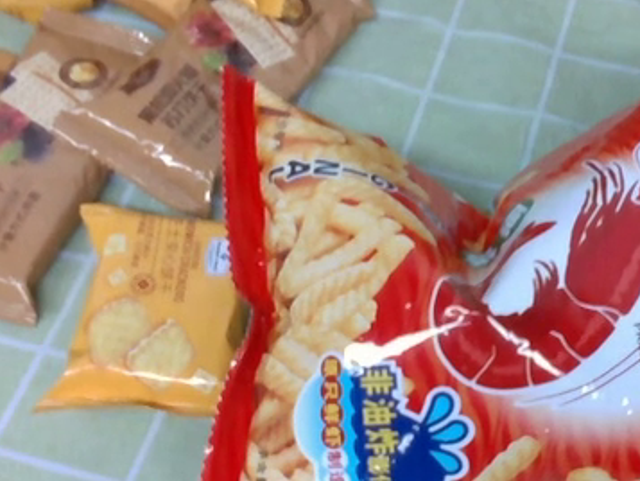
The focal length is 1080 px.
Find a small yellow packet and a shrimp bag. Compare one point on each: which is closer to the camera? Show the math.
Small yellow packet: at (160, 332), depth ≈ 35.6 cm
Shrimp bag: at (447, 365), depth ≈ 30.4 cm
Compare the depths: 30.4 < 35.6
Answer: shrimp bag
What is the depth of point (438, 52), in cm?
46.0
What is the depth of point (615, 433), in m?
0.32
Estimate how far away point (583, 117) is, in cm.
44.6
